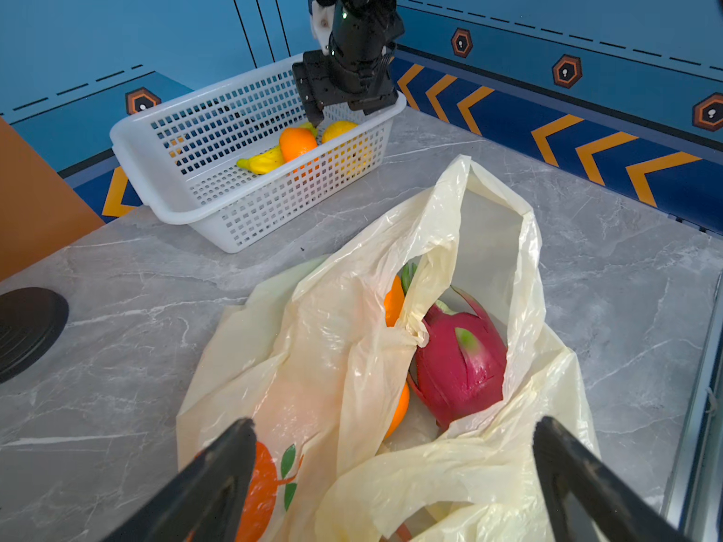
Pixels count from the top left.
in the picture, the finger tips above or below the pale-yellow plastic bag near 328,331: Below
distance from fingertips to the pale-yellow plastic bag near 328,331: 0.110 m
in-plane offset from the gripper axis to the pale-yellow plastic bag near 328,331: Left by 0.040 m and down by 0.039 m
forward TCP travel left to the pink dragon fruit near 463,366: 0.122 m
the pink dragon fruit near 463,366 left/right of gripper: Right
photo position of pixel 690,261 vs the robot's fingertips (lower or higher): Higher
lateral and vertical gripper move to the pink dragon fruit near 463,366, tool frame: Right by 0.055 m and down by 0.094 m
